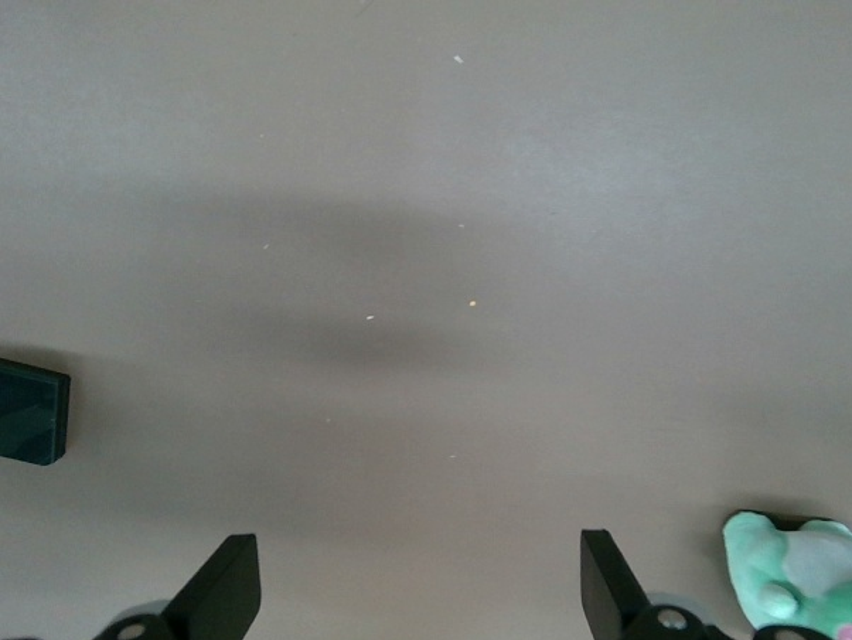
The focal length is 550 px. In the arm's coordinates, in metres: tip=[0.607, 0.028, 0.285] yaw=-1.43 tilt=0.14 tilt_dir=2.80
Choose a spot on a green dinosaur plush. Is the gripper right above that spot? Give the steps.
Green dinosaur plush: pixel (815, 576)
Where the gripper would land: (462, 331)
Gap right in the picture: about 0.251 m
Gap up in the picture: about -0.156 m
Picture right, in the arm's axes = (cos(yaw), sin(yaw)) = (cos(-1.43), sin(-1.43)) = (0.140, -0.990)
Picture up, in the arm's axes = (-sin(yaw), cos(yaw)) = (0.990, 0.140)
Move = gap right * picture right + gap up * picture up = 0.251 * (0.140, -0.990) + (-0.156) * (0.990, 0.140) = (-0.119, -0.270) m
Target = tip + move = (0.607, 0.028) + (-0.119, -0.270) = (0.488, -0.242) m
Distance to move = sqrt((-0.119)^2 + (-0.270)^2) = 0.295 m
Lined up (within 0.02 m)? 0.295 >= 0.02, so no
